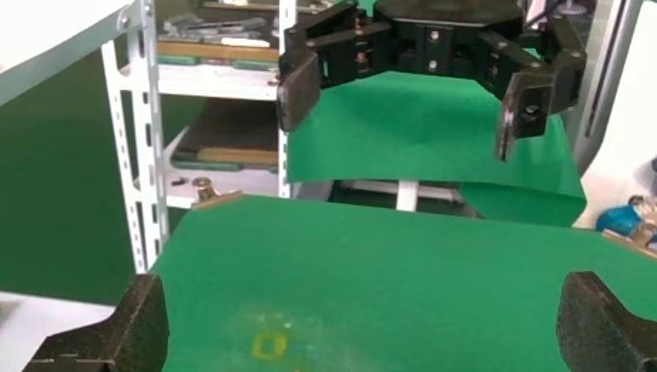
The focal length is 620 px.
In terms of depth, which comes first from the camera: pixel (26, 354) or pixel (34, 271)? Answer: pixel (26, 354)
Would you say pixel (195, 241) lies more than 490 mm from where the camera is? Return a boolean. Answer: true
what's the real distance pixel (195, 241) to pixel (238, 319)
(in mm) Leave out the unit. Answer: 149
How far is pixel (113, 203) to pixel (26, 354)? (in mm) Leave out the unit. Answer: 1756
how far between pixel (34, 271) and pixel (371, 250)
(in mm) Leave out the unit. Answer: 1599
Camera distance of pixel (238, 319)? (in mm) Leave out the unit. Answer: 606
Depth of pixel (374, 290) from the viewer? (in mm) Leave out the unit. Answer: 667
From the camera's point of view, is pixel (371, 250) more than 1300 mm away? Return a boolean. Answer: false
